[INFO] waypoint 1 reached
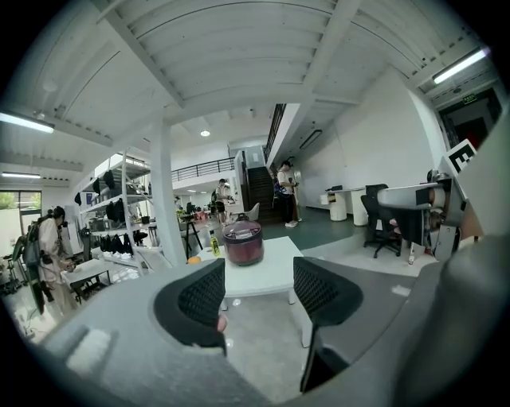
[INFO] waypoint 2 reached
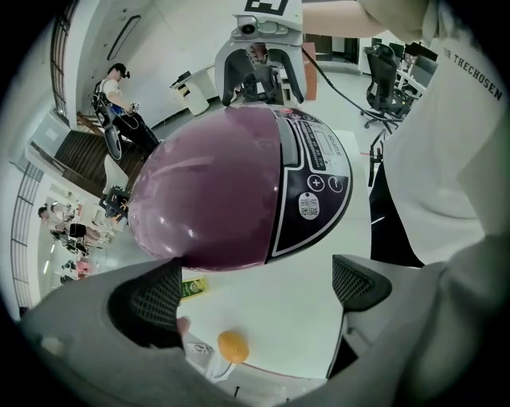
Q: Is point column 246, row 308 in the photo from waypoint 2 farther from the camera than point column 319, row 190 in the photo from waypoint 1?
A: nope
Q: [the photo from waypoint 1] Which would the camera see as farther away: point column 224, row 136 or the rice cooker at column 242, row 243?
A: point column 224, row 136
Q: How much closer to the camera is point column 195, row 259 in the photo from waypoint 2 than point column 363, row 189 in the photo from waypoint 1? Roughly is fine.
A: 1.7 m
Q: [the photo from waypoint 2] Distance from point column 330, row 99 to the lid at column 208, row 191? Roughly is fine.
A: 2.7 m
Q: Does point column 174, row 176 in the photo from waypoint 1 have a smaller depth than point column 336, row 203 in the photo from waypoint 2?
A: nope
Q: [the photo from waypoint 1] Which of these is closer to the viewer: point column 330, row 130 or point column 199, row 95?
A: point column 199, row 95
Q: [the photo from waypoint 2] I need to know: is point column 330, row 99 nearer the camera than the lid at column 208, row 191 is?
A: nope
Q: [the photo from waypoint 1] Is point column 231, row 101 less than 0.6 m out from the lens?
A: nope
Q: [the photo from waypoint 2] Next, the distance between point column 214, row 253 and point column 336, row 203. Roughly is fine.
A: 0.1 m
